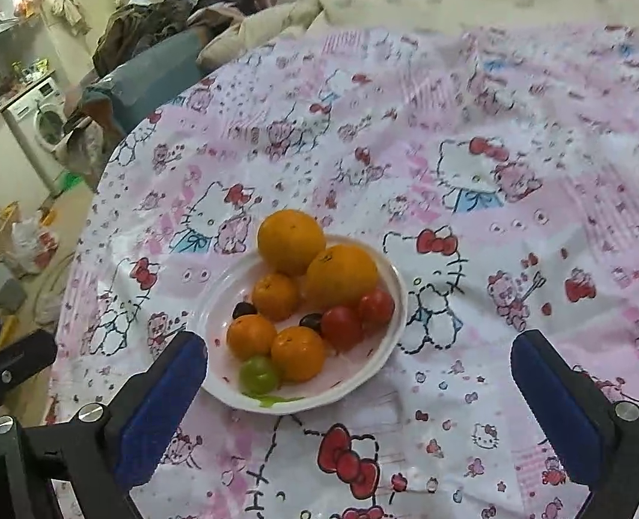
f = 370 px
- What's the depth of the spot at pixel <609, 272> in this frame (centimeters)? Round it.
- Estimated at 24 centimeters.
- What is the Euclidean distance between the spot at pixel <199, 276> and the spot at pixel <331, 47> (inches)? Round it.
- They're about 24 inches apart.
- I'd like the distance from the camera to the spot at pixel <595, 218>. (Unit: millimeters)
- 270 millimeters from the camera.
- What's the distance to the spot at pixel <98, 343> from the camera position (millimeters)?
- 346 millimeters, roughly.
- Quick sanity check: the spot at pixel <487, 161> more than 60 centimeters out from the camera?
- No
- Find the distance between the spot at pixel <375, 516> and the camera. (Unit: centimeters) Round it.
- The spot at pixel <375, 516> sits about 19 centimeters away.
